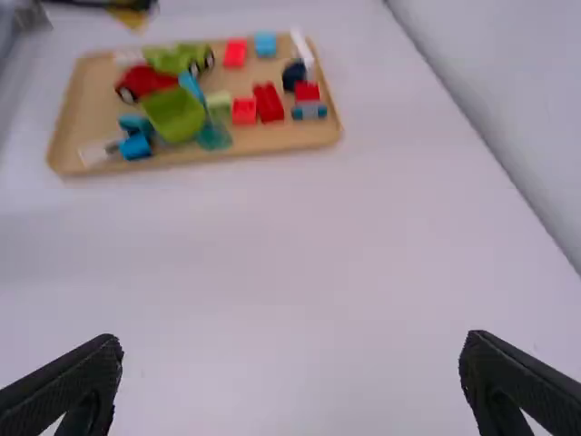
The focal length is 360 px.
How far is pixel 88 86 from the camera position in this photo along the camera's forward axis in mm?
540

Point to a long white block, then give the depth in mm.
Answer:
(302, 48), 529 mm

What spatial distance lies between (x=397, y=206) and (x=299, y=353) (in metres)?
0.20

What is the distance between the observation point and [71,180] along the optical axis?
1.428ft

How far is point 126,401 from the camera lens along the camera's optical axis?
0.976 ft

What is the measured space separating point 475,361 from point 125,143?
432 mm

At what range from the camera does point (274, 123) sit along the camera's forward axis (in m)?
0.49

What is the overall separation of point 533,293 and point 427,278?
0.347ft

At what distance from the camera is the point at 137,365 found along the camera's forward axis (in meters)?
0.31

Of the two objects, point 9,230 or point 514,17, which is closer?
point 9,230

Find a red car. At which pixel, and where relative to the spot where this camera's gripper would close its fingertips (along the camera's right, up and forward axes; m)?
(146, 84), offset (-0.206, 0.230, 0.405)

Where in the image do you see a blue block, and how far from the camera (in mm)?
(265, 43), 571 mm

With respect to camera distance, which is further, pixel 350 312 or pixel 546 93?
pixel 546 93

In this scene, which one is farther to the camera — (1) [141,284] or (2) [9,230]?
(2) [9,230]

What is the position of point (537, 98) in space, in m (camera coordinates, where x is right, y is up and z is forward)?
(0.287, 0.144, 0.410)

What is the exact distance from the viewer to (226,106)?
18.63 inches

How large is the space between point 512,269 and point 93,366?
0.40 m

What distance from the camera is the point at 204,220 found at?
1.318 ft

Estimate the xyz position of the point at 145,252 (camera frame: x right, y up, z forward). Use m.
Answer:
(-0.155, -0.033, 0.378)

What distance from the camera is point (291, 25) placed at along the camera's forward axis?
646mm

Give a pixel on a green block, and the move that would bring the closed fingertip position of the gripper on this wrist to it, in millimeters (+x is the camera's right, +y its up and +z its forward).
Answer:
(175, 114), offset (-154, 177, 374)

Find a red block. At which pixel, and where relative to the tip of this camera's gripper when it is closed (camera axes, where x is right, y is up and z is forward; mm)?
(269, 104), offset (-31, 195, 386)
